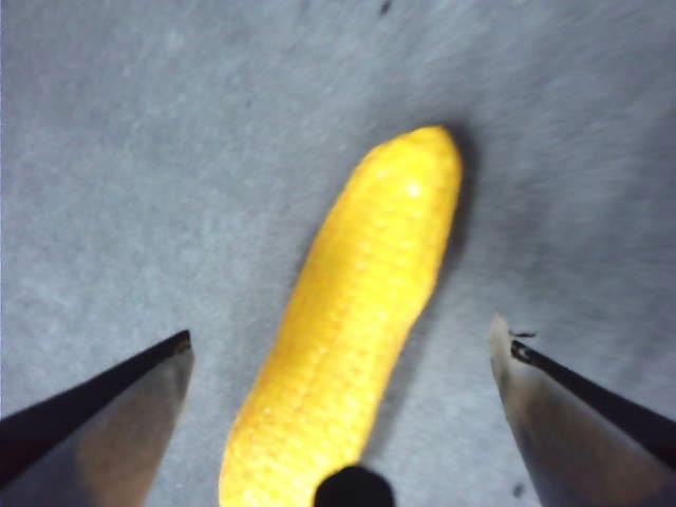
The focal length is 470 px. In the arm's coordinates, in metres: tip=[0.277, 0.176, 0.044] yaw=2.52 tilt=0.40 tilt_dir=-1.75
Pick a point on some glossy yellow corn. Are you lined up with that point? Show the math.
Glossy yellow corn: at (303, 423)
Spot straight below the gripper: (347, 341)
Gap right in the image ≈ -0.012 m
Gap up in the image ≈ -0.023 m
Image right, in the arm's axes = (cos(yaw), sin(yaw)) = (cos(2.52), sin(2.52)) = (-0.813, 0.582)
Image up, in the arm's axes = (-sin(yaw), cos(yaw)) = (-0.582, -0.813)
Move = gap right × image right + gap up × image up = -0.012 × (-0.813, 0.582) + (-0.023) × (-0.582, -0.813) = (0.023, 0.012) m
New position = tip + move = (0.277, 0.176) + (0.023, 0.012) = (0.300, 0.188) m
Distance to move = √(0.023² + 0.012²) = 0.026 m
Lined up (within 0.02 m)? 0.026 ≥ 0.02, so no
